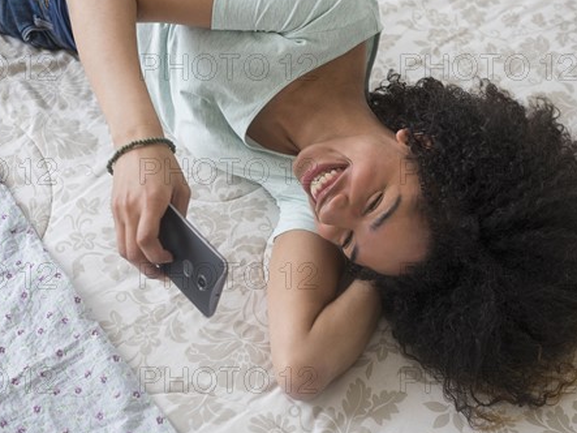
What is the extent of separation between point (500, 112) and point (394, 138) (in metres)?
0.15

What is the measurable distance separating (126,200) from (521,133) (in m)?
0.52

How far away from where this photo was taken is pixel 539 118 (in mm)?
1045

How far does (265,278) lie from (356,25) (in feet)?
1.30

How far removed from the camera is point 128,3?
99cm

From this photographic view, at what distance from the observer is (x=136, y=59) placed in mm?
963

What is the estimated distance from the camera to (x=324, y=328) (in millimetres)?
966

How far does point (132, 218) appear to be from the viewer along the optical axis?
83 cm

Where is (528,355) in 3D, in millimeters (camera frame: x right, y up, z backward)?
(303, -175, -914)

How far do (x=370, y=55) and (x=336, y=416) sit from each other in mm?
539

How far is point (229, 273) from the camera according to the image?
42.7 inches

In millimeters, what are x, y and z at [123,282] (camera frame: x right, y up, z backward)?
(-246, -98, -1058)

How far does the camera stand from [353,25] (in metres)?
1.04

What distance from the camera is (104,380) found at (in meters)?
0.95

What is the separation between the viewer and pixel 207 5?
1.01m

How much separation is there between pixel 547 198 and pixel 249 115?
0.43 meters

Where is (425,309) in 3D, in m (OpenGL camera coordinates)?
(0.18, -0.12, -0.94)

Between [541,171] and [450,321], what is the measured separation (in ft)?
0.73

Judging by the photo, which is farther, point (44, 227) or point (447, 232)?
point (44, 227)

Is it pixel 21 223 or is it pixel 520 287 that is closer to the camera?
pixel 520 287

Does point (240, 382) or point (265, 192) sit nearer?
point (240, 382)
